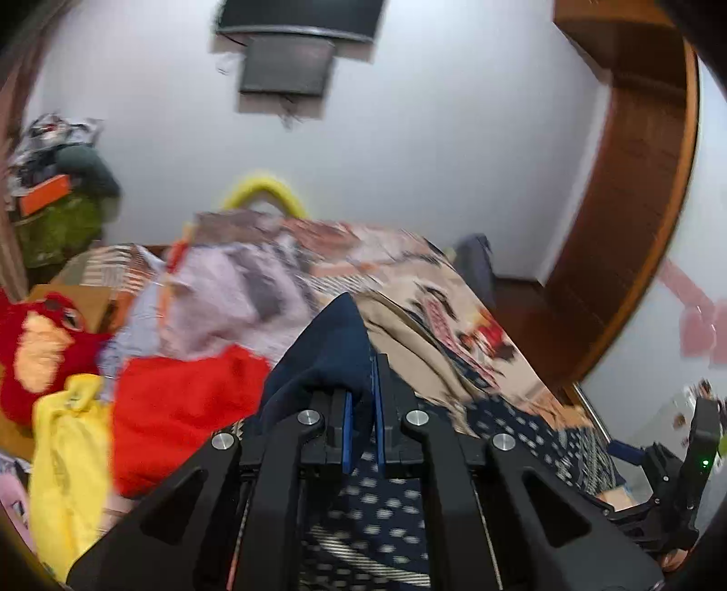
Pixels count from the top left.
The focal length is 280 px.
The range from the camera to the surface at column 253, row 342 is 460mm.
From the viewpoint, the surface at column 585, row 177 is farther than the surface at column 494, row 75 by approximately 422mm.
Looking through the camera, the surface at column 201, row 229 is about 491mm away.
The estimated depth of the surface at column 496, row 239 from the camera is 1677mm.
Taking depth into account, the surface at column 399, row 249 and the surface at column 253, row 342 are 429mm apart.
